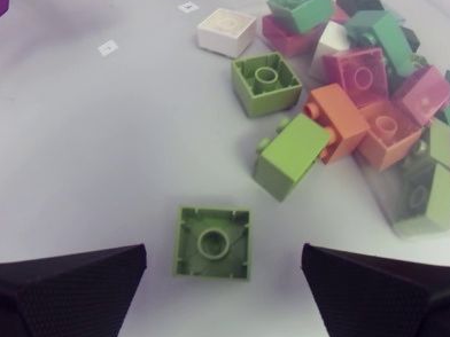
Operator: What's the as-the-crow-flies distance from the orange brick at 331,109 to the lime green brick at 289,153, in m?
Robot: 0.035 m
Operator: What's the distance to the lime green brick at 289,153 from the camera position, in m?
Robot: 0.111 m
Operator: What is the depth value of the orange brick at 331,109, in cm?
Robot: 12.0 cm
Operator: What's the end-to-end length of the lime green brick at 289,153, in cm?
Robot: 4.0 cm
